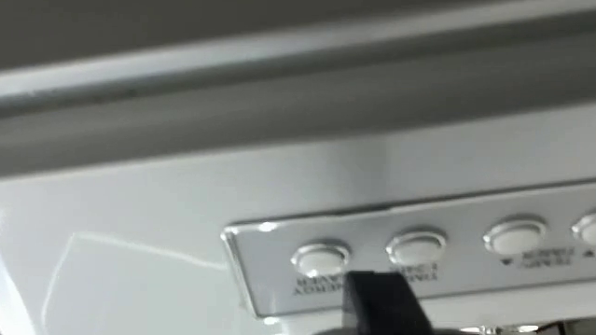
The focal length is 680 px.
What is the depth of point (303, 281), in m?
0.195
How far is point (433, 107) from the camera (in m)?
0.150
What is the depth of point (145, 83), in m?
0.155
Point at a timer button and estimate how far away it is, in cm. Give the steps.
Pixel: (416, 246)
Edges: (388, 253), (446, 243)
Size in pixels = √((446 − 388)² + (253 − 243)²) = 59 px
Physical size ≈ 1.5 cm
Depth = focal length × physical size ÷ size in pixels = 680 × 1.5 ÷ 59 = 17.3 cm
